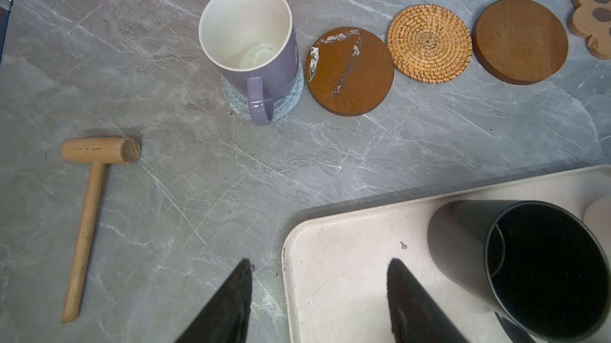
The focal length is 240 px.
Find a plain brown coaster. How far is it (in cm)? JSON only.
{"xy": [348, 63], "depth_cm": 29.4}
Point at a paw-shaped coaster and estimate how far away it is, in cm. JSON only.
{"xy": [603, 14], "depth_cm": 30.2}
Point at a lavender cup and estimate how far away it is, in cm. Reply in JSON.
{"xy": [247, 35], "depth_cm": 27.8}
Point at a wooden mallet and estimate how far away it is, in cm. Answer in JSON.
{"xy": [101, 151], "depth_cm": 26.4}
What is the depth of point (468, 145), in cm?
27.7
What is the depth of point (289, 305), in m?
0.24
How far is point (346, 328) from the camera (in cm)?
23.7
